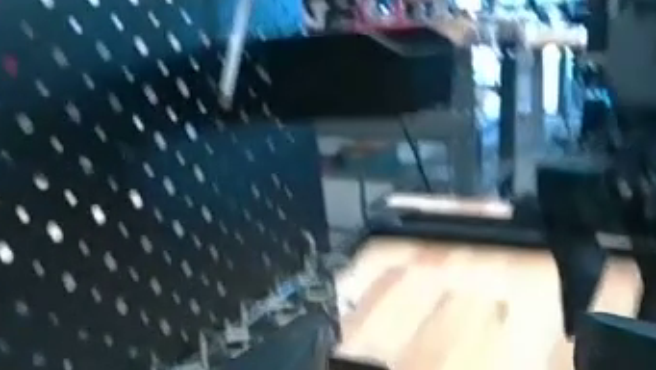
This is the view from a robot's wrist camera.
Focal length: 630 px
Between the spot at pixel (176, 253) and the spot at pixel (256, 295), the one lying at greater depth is the spot at pixel (256, 295).
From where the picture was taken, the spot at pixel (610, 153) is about 374 mm away.
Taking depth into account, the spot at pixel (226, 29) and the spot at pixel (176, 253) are 140 mm apart.
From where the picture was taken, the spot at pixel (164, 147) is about 363 mm away.
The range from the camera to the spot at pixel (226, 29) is 401 mm.
